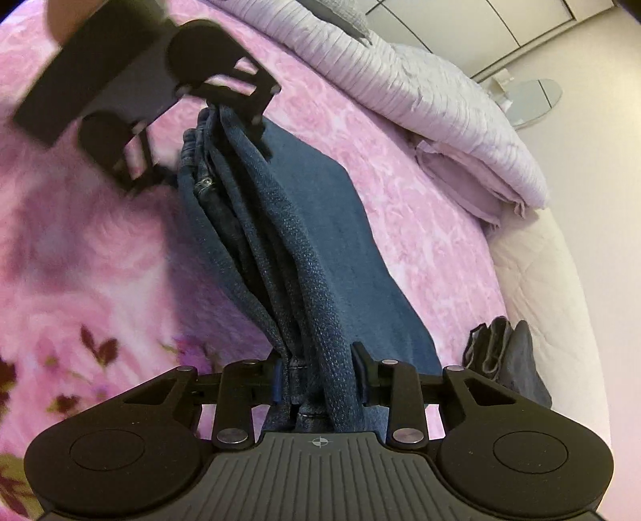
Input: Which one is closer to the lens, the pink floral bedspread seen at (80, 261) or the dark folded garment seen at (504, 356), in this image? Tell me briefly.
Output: The nearer one is the pink floral bedspread.
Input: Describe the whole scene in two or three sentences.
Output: A black gripper at the bottom of the view holds a piece of folded blue denim above a bed, and another black gripper is at the denim's upper end. The bed has a pink floral cover, with bunched pale lilac bedding and a small dark folded item near its edge. A light floor and white panelled furniture are visible beyond the bed.
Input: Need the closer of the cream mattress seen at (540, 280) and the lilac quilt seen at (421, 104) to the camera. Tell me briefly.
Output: Going with the lilac quilt.
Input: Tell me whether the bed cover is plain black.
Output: No, it's pink and floral.
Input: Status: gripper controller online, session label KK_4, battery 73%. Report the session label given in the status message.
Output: KK_4
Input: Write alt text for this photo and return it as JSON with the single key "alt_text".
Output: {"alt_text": "A black gripper holds folded blue denim over a bed with a pink floral cover, while a second black gripper reaches in from the upper left."}
